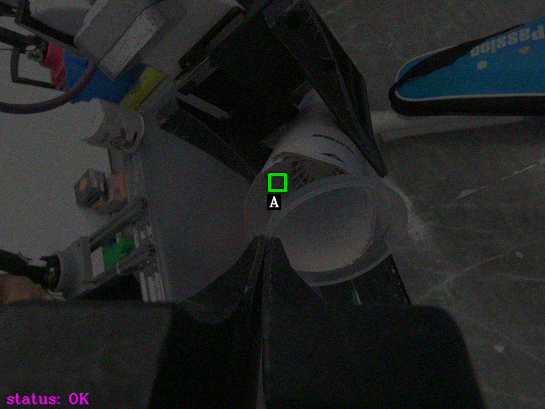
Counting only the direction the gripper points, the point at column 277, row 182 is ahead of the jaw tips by 4.3 centimetres.
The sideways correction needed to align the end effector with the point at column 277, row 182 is 0.4 centimetres right.
